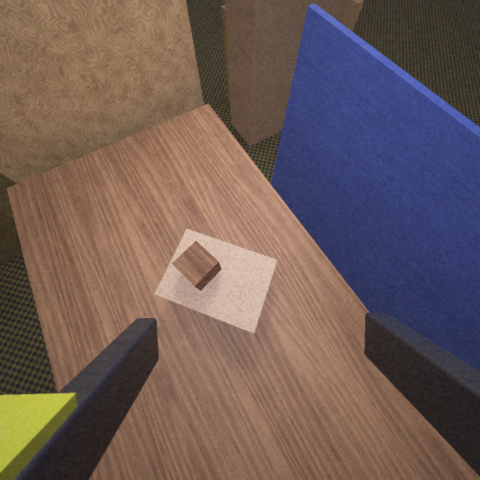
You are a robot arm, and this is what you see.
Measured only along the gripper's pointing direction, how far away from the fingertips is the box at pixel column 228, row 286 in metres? 0.230
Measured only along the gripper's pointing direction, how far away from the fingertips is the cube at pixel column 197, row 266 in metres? 0.198
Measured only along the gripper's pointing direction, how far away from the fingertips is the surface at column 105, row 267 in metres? 0.320
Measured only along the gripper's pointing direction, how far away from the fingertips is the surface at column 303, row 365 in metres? 0.241
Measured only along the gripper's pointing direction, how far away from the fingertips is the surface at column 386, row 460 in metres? 0.186
